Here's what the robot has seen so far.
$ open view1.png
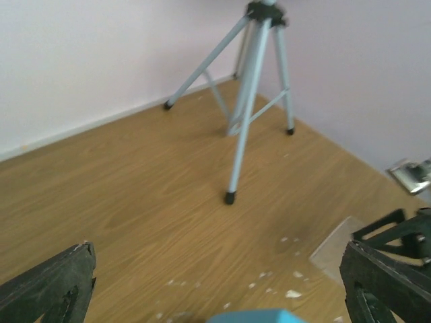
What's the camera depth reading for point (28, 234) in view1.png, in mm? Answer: 382
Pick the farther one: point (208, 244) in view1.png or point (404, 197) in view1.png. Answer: point (404, 197) in view1.png
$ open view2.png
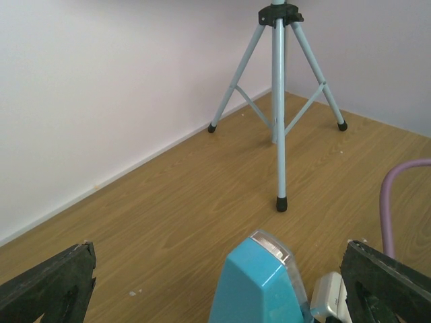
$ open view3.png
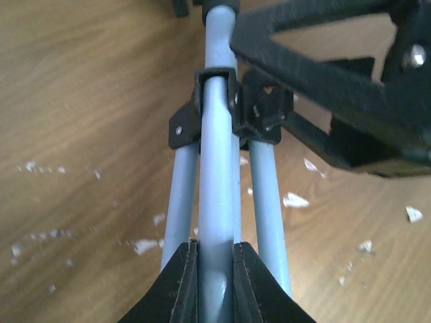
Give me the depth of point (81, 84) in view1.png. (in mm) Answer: 517
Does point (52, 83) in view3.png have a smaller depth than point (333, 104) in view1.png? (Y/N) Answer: Y.
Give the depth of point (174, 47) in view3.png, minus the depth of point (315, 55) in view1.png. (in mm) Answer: -462
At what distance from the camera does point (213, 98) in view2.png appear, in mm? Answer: 721
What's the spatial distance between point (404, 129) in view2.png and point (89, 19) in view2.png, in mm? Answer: 728
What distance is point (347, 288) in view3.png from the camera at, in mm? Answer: 197
